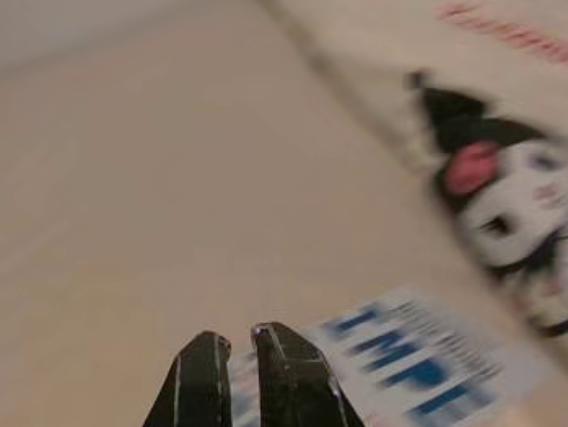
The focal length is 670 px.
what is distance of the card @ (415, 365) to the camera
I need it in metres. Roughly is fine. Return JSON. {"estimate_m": 0.49}
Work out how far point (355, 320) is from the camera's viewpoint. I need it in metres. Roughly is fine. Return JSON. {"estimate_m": 0.52}
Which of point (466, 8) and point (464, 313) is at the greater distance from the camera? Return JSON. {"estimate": "point (466, 8)"}
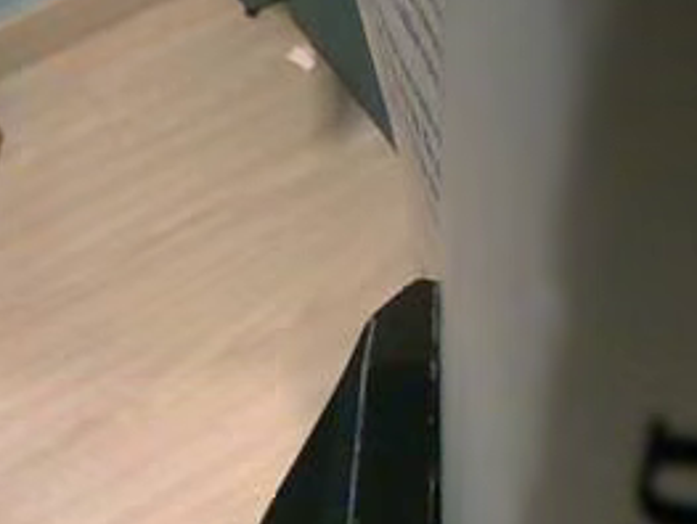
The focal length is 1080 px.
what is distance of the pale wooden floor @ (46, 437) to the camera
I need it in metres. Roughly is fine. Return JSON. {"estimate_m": 0.94}
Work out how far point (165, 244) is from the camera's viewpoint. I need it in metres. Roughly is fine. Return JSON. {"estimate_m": 1.02}
